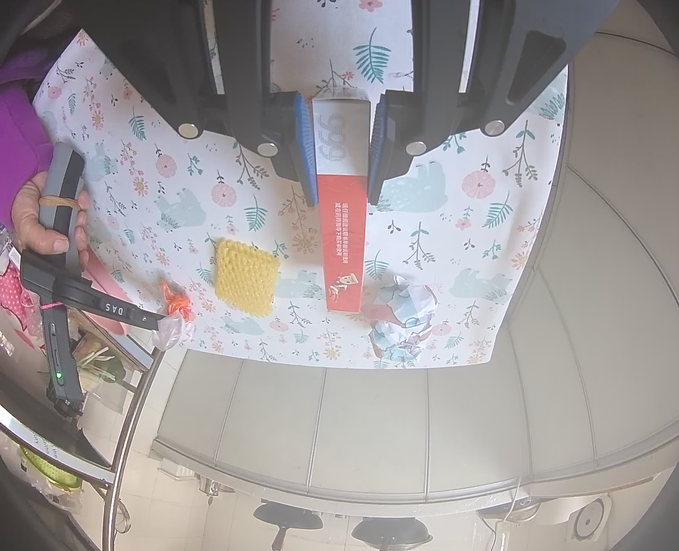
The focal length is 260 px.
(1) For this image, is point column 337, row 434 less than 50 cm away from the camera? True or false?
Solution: false
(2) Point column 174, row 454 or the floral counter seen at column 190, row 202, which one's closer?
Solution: the floral counter seen at column 190, row 202
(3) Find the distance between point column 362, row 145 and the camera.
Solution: 10 cm
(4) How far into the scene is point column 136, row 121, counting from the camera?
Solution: 14 cm
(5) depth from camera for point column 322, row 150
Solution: 10 cm
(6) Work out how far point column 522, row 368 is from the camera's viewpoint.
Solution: 77 cm
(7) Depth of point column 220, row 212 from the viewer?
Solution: 19 cm
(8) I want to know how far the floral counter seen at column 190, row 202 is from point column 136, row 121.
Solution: 9 cm
